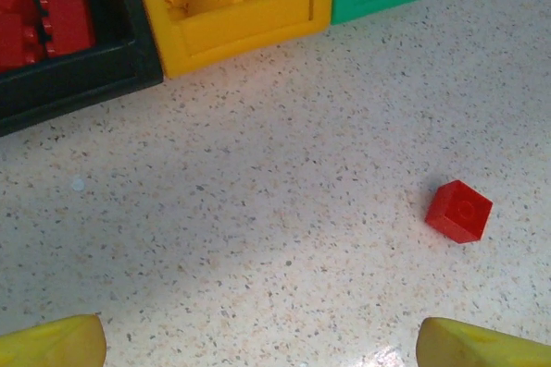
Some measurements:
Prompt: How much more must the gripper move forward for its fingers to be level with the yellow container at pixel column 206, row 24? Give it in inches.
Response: 6.4 inches

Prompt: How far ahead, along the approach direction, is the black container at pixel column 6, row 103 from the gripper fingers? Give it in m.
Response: 0.113 metres

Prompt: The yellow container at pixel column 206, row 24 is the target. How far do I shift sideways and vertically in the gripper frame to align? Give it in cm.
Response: left: 3.2 centimetres, up: 7.2 centimetres

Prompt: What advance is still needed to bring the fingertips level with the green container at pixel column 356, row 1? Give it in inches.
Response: 8.2 inches

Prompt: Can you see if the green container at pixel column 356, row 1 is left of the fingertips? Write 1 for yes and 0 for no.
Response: 0

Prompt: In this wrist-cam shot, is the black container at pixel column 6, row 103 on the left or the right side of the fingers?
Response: left

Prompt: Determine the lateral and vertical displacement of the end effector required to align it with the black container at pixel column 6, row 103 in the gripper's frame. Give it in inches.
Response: left: 5.0 inches, up: 1.5 inches

